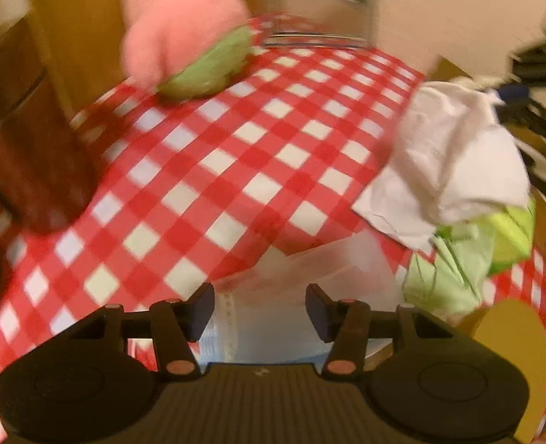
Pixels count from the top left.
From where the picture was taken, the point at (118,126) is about 28.4 cm away.
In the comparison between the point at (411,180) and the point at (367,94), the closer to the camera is the point at (411,180).
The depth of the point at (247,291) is 21.7 cm.
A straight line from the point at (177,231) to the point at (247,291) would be 8.2 cm long.
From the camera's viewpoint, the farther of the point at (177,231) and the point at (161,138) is the point at (161,138).
